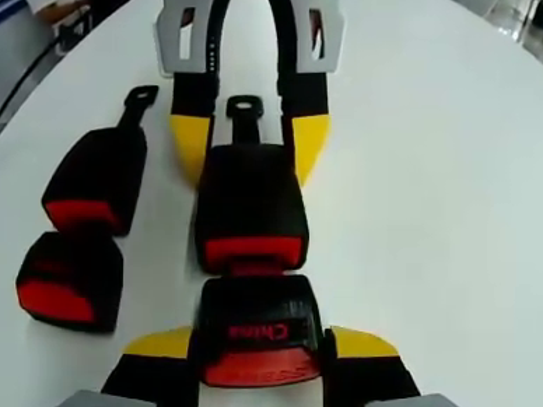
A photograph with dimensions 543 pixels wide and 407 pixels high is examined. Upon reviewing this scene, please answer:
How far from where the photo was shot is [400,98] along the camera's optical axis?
0.263 meters

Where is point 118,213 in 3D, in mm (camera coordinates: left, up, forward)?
(78, -6, 137)

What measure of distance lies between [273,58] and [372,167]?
173mm

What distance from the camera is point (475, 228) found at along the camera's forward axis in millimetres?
175

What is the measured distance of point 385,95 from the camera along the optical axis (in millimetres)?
263

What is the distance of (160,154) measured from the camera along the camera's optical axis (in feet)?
0.634

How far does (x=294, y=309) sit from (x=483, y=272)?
138 mm

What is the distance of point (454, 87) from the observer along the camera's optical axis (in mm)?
300

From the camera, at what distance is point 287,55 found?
14.7 centimetres

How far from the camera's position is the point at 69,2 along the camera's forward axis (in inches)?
38.39

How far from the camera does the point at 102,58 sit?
0.946 ft

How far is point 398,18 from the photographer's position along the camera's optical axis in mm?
458

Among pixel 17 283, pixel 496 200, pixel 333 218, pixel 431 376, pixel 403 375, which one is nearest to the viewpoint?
pixel 403 375

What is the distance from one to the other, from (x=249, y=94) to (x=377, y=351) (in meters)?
0.220

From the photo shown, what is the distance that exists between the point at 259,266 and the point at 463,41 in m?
0.627

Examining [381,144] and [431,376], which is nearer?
[431,376]

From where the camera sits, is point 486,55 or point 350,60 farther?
point 486,55

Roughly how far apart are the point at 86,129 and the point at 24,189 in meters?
0.074

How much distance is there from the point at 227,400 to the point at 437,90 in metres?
0.350

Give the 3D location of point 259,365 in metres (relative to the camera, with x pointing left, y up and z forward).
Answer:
(0.004, -0.062, 0.100)

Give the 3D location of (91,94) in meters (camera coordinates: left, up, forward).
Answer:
(0.176, 0.106, 0.238)

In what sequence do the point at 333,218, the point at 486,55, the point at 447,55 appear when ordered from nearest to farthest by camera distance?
the point at 333,218
the point at 447,55
the point at 486,55

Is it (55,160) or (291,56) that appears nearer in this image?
(291,56)
